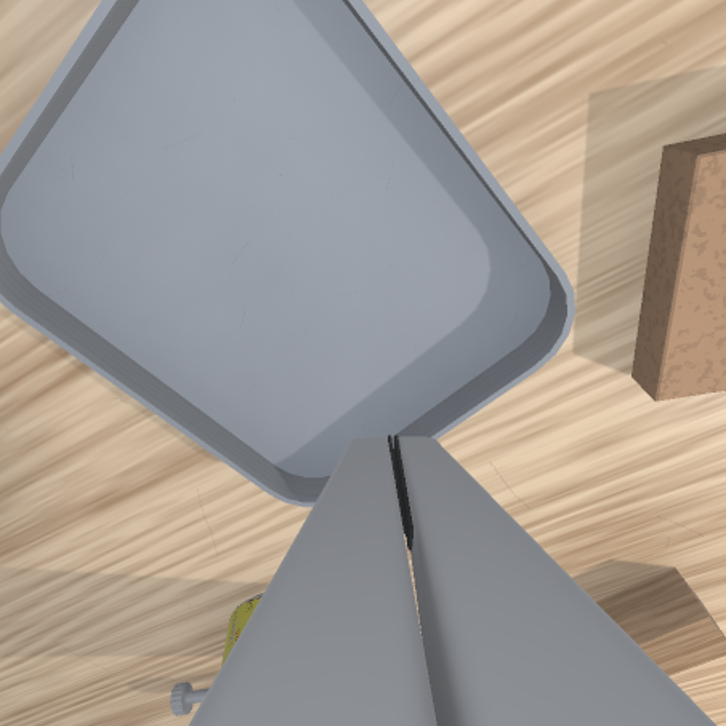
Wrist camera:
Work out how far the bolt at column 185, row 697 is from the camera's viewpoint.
33.7 cm
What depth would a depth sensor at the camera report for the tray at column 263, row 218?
19.0 cm
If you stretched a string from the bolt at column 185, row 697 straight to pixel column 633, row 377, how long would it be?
34.0 cm
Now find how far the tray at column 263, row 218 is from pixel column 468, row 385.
11.0 cm
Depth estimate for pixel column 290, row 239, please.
19.4 cm
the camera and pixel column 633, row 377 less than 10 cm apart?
No
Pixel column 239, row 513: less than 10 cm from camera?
No
